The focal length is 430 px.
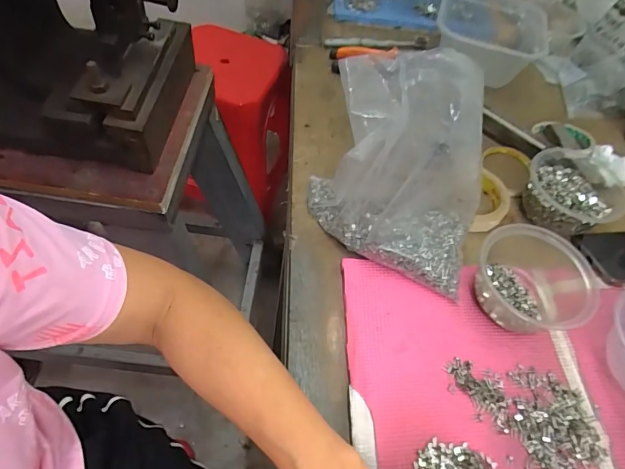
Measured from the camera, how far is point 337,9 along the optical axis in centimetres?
77.5

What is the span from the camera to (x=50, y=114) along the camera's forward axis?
0.506 metres

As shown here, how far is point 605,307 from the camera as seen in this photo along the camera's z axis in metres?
0.460

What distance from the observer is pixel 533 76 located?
2.220 feet

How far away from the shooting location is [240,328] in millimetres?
354

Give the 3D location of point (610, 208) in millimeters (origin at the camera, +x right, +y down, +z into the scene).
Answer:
(359, -30, 519)

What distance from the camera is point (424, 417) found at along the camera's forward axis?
38.8 cm

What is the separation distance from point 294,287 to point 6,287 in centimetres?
27.3

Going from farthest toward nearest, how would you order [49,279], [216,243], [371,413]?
[216,243], [371,413], [49,279]

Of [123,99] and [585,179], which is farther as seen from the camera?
[585,179]

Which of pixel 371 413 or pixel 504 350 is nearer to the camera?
pixel 371 413

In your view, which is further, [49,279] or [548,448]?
[548,448]

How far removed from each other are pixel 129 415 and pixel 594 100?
2.675 feet

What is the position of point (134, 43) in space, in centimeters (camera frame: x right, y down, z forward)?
(-22.1, -23.5, 52.8)

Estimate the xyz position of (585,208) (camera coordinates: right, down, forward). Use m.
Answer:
(0.323, -0.031, 0.510)

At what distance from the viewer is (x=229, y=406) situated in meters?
0.326

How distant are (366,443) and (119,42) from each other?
1.750ft

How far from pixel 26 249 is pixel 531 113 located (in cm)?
72.4

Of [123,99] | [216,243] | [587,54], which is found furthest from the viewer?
[216,243]

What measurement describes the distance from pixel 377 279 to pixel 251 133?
0.705 m

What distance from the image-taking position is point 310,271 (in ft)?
1.561

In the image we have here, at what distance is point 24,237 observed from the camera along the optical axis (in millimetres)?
249

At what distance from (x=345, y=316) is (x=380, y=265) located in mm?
71
